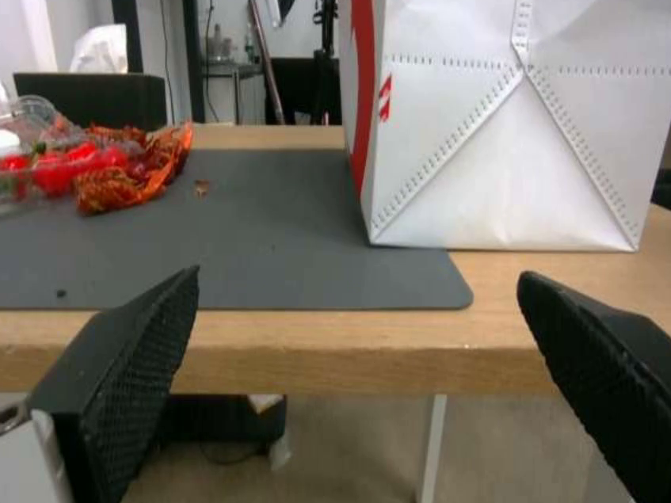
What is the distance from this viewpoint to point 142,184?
37.2 cm

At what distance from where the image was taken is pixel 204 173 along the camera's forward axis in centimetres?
45.1

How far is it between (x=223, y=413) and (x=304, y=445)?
0.851 ft

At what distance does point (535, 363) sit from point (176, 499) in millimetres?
1075

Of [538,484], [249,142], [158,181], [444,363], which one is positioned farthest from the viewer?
[538,484]

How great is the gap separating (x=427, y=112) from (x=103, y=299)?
0.216 m

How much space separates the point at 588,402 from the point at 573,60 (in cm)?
22.0

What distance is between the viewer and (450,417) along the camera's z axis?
1.255 metres

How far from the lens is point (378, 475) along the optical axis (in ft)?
3.570

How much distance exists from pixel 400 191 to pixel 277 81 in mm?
2589

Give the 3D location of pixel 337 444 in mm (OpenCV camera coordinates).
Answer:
(4, 448, 1172)

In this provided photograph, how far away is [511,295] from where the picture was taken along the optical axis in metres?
0.224

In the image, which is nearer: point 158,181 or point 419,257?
point 419,257

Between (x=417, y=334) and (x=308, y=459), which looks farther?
(x=308, y=459)

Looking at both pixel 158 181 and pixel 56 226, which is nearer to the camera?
pixel 56 226

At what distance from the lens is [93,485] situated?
67 millimetres

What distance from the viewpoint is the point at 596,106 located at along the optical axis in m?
0.256

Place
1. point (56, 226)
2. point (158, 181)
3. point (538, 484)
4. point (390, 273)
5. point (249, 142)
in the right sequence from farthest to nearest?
1. point (538, 484)
2. point (249, 142)
3. point (158, 181)
4. point (56, 226)
5. point (390, 273)

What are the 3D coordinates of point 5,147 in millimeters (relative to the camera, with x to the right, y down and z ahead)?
(-342, -81, 385)

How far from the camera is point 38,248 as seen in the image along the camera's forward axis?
0.890 feet

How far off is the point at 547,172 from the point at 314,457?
3.347ft

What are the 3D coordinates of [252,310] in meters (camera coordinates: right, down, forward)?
(-0.045, 0.024, 0.206)

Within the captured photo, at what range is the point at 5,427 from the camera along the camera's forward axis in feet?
0.205
